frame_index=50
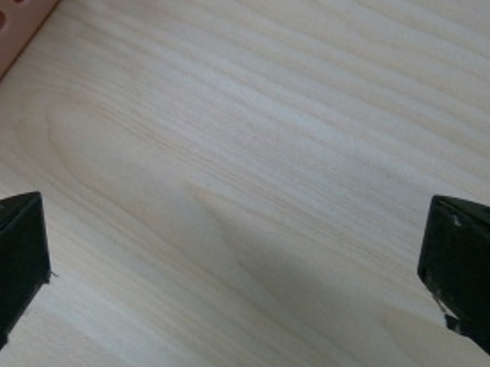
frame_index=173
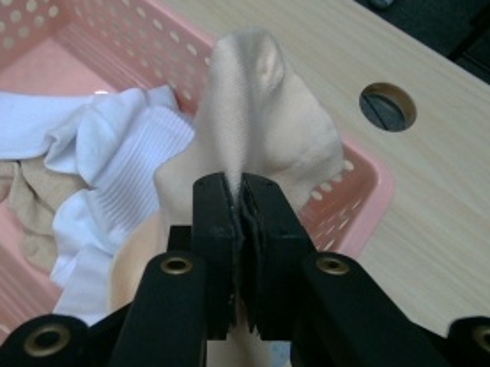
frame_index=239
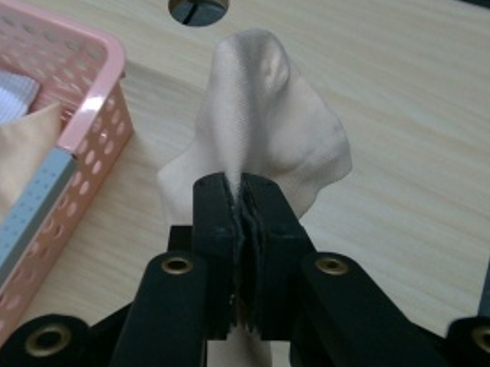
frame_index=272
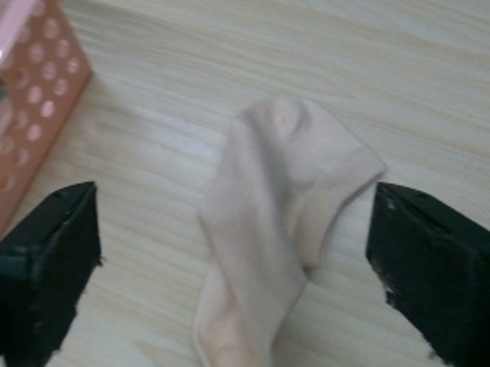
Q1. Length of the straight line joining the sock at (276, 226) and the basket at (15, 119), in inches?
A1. 5.6 inches

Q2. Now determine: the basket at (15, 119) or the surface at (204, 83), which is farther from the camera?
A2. the surface at (204, 83)

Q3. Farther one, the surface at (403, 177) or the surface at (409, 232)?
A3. the surface at (403, 177)

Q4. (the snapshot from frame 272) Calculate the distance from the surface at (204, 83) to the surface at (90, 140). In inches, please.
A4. 3.0 inches

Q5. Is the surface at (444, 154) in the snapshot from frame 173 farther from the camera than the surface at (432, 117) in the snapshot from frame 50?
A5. yes

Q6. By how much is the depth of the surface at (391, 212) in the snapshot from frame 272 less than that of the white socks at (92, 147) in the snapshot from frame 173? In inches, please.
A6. 5.8 inches

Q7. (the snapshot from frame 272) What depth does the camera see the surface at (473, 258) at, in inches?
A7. 2.6 inches

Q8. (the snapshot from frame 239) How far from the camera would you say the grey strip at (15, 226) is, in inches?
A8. 6.0 inches

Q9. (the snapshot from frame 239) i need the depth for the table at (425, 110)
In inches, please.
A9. 11.2 inches

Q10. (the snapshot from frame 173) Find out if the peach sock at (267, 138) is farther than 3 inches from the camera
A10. yes

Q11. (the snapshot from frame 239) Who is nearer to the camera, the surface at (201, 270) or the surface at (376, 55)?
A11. the surface at (201, 270)

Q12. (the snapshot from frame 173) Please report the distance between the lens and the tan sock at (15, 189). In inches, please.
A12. 9.2 inches

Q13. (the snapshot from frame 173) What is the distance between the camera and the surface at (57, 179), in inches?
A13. 9.4 inches

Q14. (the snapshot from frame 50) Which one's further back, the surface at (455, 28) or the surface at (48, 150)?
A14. the surface at (455, 28)

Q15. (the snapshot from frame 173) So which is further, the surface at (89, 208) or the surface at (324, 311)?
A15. the surface at (89, 208)

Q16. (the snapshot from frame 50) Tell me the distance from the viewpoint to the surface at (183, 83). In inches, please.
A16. 6.4 inches

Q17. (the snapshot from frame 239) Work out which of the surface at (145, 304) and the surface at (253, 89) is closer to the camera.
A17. the surface at (145, 304)

